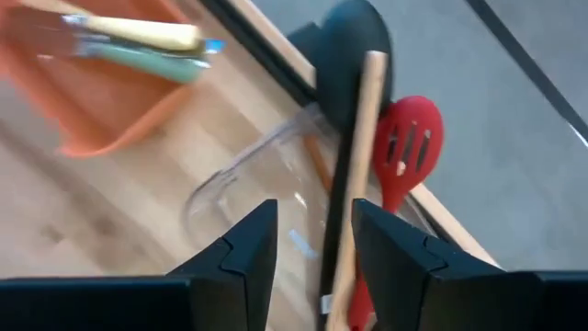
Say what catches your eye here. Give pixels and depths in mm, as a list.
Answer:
- black spoon [354,47]: 227 mm
- red slotted spatula [404,147]: 244 mm
- wooden utensil [354,184]: 250 mm

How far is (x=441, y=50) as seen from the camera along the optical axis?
132.0cm

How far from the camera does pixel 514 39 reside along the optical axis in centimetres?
138.0

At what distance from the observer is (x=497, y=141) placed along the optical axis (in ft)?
4.476

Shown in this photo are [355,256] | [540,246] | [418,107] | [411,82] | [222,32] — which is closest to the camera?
[418,107]

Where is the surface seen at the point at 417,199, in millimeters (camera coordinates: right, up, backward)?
(145, -40, -349)

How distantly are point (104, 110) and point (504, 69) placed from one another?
1631mm

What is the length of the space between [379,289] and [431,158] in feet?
0.621

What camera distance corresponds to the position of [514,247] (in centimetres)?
137.7

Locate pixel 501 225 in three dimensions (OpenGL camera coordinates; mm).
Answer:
(957, -277, -1366)

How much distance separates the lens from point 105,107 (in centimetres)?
30.7

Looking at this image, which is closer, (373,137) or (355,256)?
(373,137)

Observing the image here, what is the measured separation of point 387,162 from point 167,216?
0.230 metres

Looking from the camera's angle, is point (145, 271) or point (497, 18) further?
point (497, 18)

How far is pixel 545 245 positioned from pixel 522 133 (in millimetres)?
538

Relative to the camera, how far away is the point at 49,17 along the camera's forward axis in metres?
0.269

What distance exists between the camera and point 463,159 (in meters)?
1.334

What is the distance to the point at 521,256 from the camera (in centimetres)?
138.3
